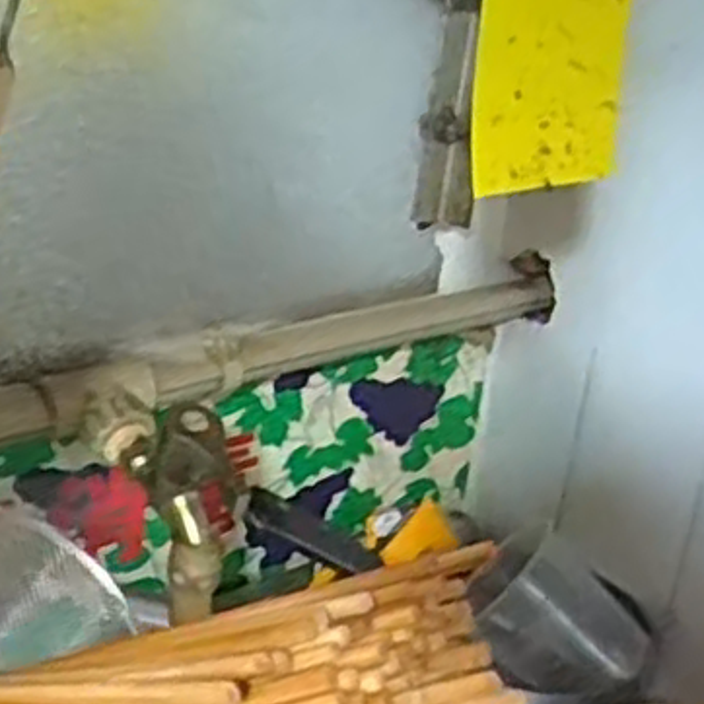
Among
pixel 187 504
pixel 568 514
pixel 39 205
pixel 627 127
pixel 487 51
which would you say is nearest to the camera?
pixel 487 51

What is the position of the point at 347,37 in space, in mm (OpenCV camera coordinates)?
(-3, -183, 703)

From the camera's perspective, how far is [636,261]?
77.3 centimetres

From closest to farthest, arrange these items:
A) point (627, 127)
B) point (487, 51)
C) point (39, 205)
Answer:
point (487, 51), point (39, 205), point (627, 127)

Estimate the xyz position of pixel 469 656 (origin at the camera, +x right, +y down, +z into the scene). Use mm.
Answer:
(35, 92, 361)

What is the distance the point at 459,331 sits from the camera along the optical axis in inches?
33.88

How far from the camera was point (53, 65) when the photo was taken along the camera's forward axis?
2.029ft

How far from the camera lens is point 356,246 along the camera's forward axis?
2.512ft

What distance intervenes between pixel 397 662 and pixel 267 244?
403 millimetres

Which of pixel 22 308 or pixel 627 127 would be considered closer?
pixel 22 308

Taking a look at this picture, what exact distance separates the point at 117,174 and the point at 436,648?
370mm

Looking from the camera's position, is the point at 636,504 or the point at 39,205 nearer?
the point at 39,205

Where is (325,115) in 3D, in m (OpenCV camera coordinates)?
(-0.016, -0.141, 0.716)

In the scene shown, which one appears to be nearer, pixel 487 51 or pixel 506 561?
pixel 487 51

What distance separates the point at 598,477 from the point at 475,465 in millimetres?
110

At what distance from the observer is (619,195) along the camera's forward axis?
0.775 metres

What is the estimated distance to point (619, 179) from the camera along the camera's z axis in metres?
0.774

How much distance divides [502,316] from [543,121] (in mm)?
344

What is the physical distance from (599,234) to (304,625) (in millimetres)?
507

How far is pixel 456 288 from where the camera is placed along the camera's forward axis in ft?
2.754

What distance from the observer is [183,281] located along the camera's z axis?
26.32 inches

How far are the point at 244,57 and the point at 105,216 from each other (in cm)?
11.8

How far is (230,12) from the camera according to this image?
65.4cm
